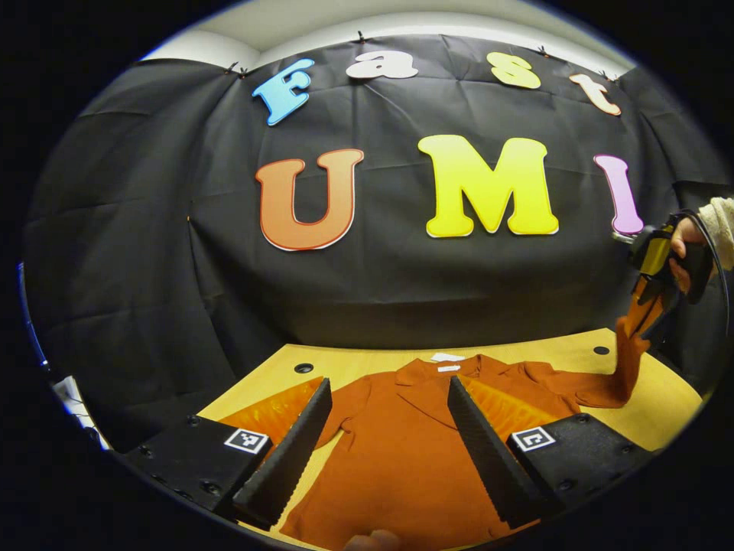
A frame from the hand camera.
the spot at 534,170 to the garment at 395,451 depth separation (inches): 7
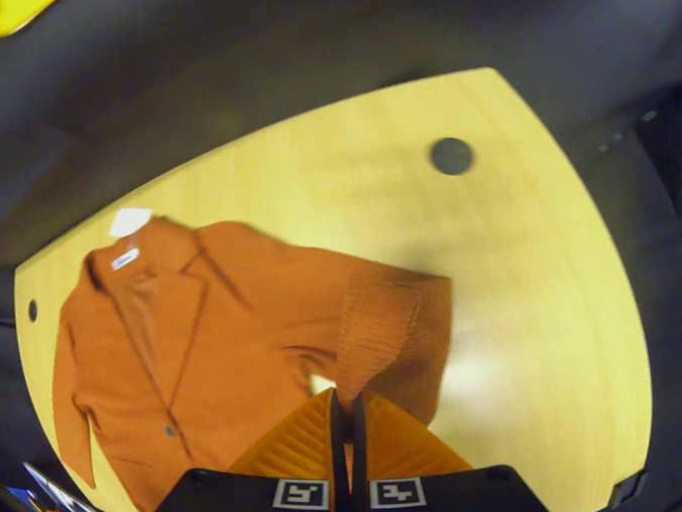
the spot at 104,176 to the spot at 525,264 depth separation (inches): 3
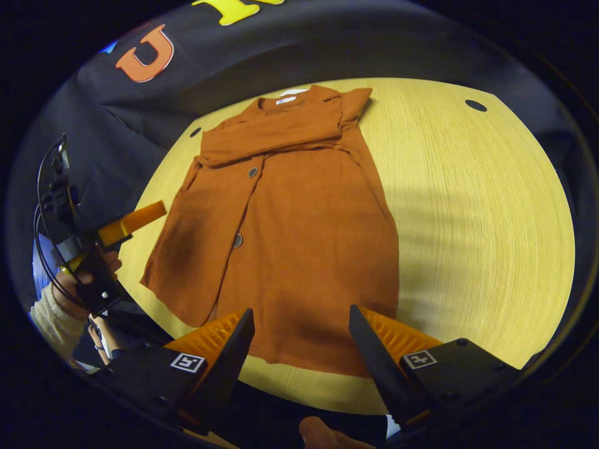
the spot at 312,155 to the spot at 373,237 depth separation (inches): 4
